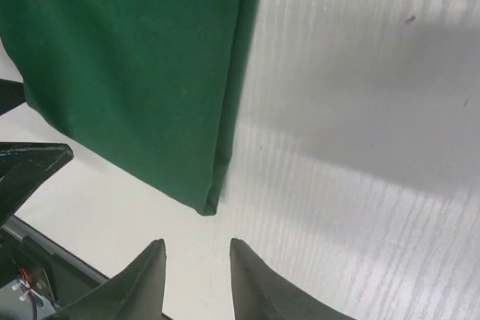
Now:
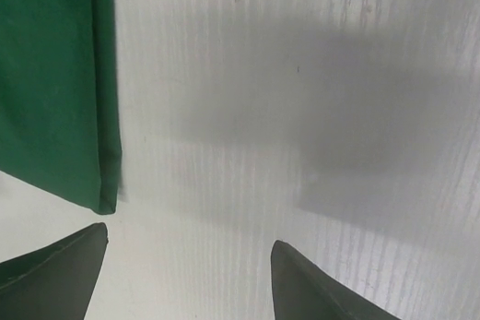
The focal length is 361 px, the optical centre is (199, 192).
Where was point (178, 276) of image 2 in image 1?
hidden
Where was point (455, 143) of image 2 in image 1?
out of view
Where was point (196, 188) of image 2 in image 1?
[307, 205]
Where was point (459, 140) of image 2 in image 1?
out of view
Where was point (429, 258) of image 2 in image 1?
out of view
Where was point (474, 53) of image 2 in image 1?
out of view
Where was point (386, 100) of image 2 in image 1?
out of view
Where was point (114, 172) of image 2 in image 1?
[221, 175]
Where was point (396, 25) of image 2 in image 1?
out of view
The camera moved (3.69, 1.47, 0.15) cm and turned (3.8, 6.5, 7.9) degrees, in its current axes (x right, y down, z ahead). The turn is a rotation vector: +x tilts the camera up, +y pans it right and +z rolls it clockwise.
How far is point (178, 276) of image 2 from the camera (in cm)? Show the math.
In image 1: hidden, so can't triangulate
Depth by eye ≈ 22.8 cm
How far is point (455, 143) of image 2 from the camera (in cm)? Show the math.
In image 1: out of view, so can't triangulate
Depth by eye ≈ 12.2 cm
